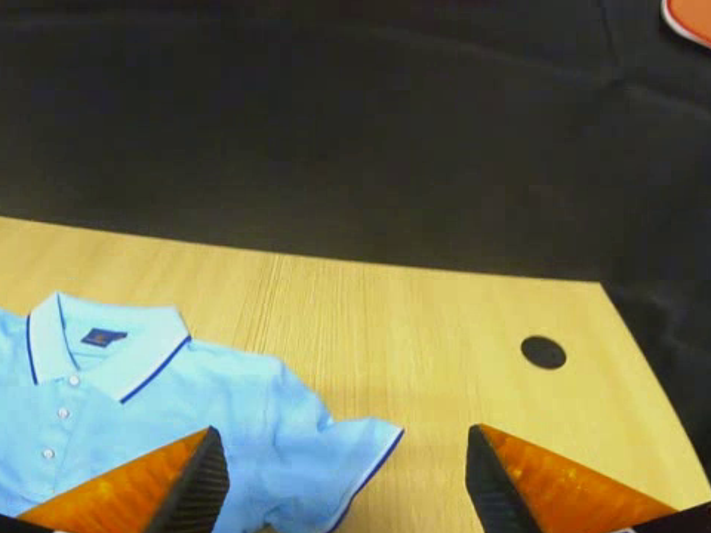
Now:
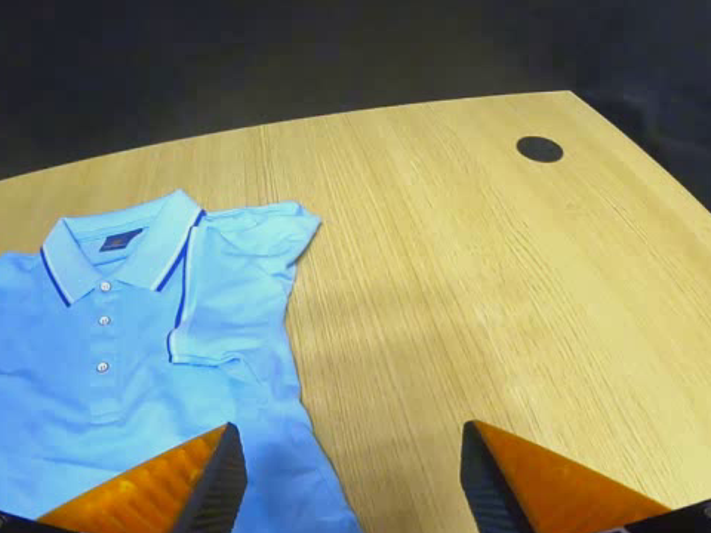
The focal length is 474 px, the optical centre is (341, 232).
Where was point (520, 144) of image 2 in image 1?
[526, 343]
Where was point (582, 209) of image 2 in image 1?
[561, 424]
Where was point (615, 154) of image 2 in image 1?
[618, 370]
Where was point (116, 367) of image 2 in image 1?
[56, 461]
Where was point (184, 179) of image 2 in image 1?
[184, 291]
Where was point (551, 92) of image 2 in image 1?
[580, 283]
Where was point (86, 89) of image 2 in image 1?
[118, 170]
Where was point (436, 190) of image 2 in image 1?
[420, 372]
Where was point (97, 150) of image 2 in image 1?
[115, 226]
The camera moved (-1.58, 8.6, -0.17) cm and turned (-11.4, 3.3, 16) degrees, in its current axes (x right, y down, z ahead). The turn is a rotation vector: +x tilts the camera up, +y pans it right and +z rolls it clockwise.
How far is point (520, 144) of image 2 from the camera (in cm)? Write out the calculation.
Same point in image 1: (526, 343)
Lens distortion: too large to triangulate
Depth ≈ 49.4 cm
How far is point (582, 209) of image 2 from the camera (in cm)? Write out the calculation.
Same point in image 1: (561, 424)
Lens distortion: too large to triangulate
Depth ≈ 40.5 cm
